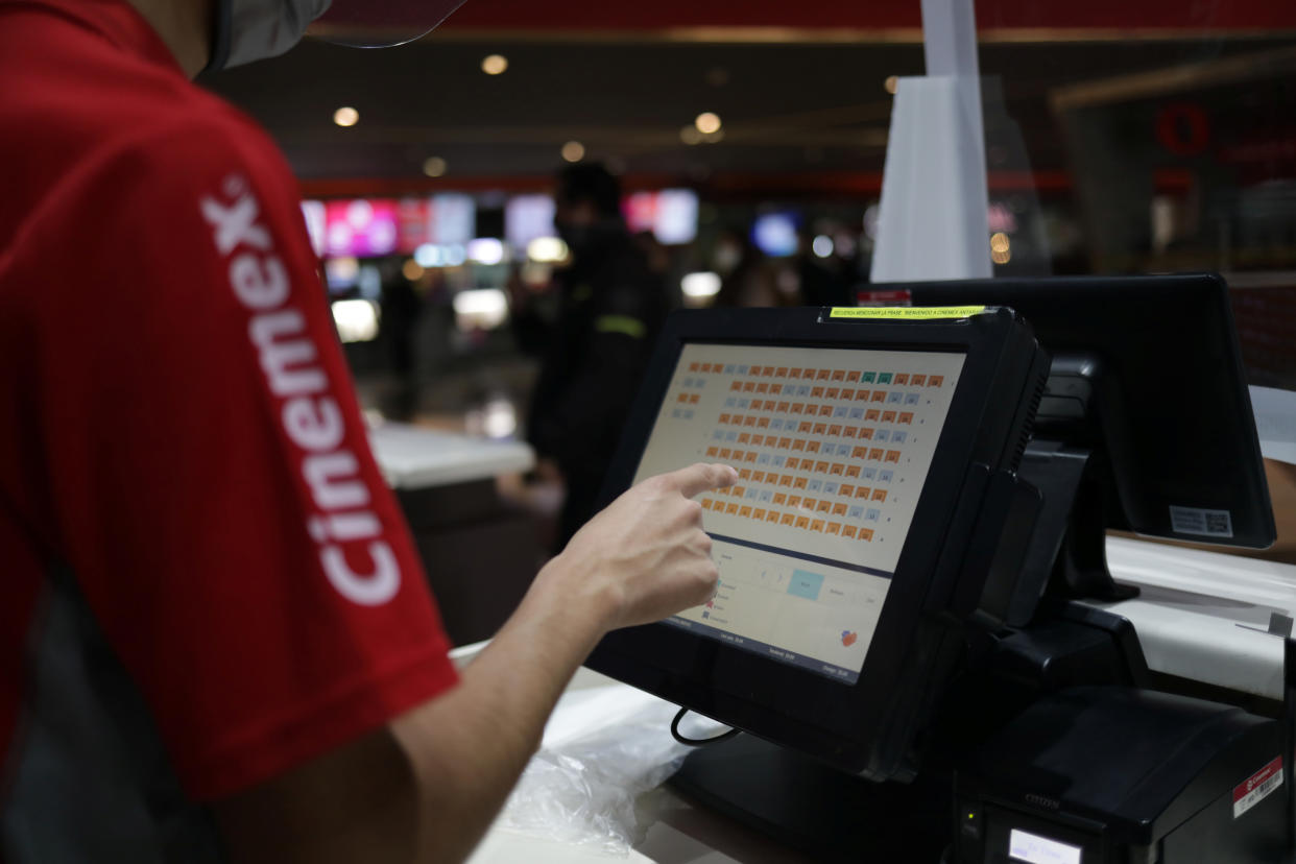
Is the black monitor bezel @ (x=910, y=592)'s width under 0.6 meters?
yes
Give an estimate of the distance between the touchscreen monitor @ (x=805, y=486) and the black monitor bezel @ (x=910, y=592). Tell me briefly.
Roughly 0.134 meters in a straight line.
